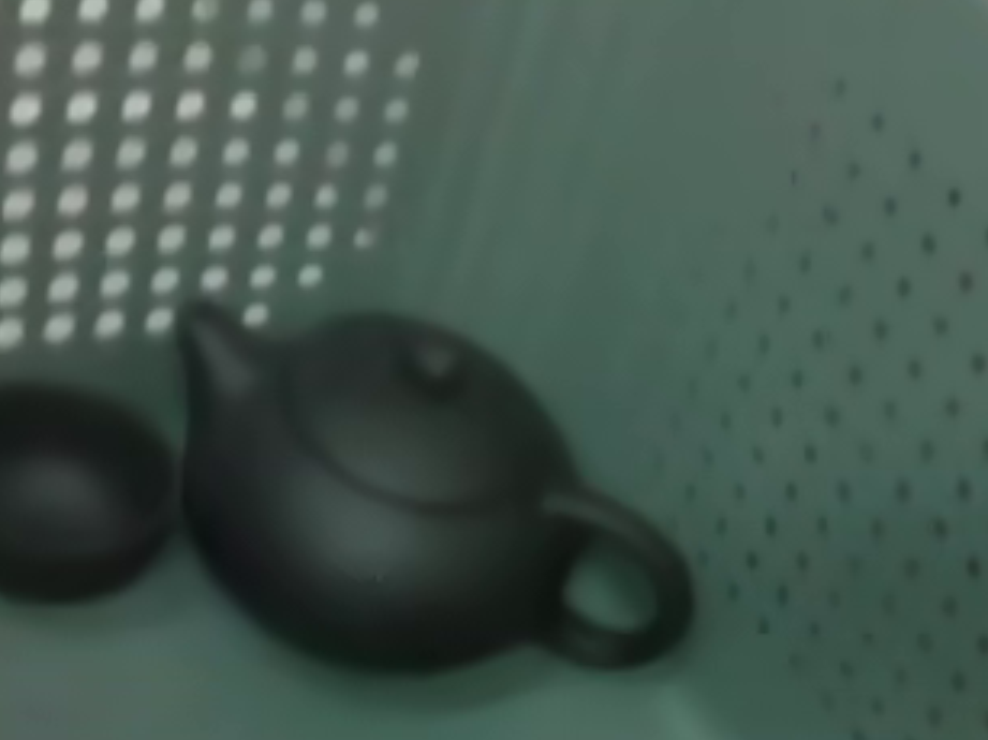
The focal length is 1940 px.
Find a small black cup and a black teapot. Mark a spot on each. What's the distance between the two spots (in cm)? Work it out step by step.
Small black cup: at (49, 490), depth ≈ 38.2 cm
Black teapot: at (397, 500), depth ≈ 37.2 cm
Offset across the image ≈ 6.9 cm
Depth offset = 38.2 - 37.2 = 1.0 cm
Distance = sqrt(offset across the image^2 + depth offset^2) = sqrt(6.9^2 + 1.0^2) = 7.0 cm
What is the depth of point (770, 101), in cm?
34.5
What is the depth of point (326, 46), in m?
0.350
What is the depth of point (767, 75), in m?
0.344
